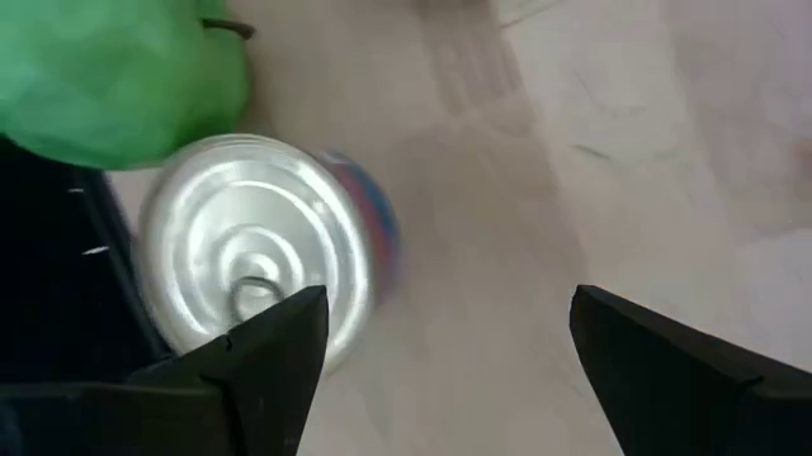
(1) Pushing it away from the image centre, which direction does the tin can at <260, 259> go: right or left?
1) right
2) left
Solution: 2
(2) Which way should I slide the picture under the crop box to centre the tin can at <260, 259>, right or left?
1) left
2) right
Solution: 2
(3) Swinging the camera to the left, is the green apple at <114, 63> lost from view earlier or later than the middle of the current shot?
1) earlier
2) later
Solution: 2
(4) If someone blew on the green apple at <114, 63> from the side facing the middle of the photo, which way would it drift in the image, left or right?
1) right
2) left
Solution: 2
